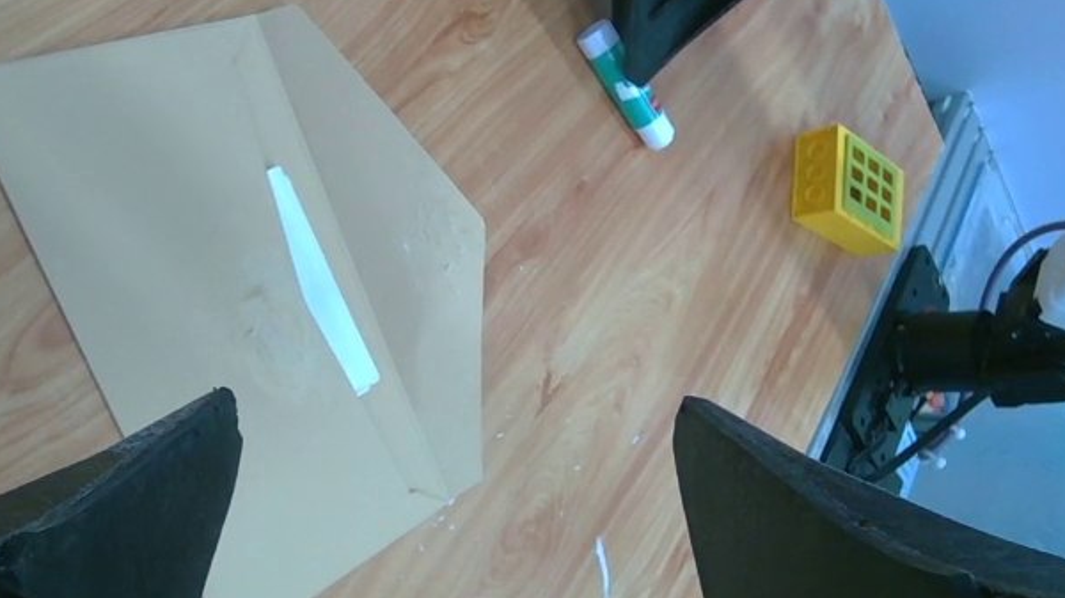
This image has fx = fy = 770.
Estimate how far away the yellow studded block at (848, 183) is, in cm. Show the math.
Real size ≈ 8.3 cm
Edges: (844, 248), (852, 133)
Size in the image = √((852 - 844)² + (248 - 133)²) = 115 px
Distance from the camera = focal length × real size / size in the image = 770 × 8.3 / 115 = 55.6 cm
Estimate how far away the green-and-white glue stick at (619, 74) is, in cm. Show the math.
Real size ≈ 7.9 cm
Edges: (590, 26), (662, 146)
Size in the image = √((662 - 590)² + (146 - 26)²) = 140 px
Distance from the camera = focal length × real size / size in the image = 770 × 7.9 / 140 = 43.5 cm
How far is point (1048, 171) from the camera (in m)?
0.752
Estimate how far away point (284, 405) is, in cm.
30.2
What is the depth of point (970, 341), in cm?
54.8
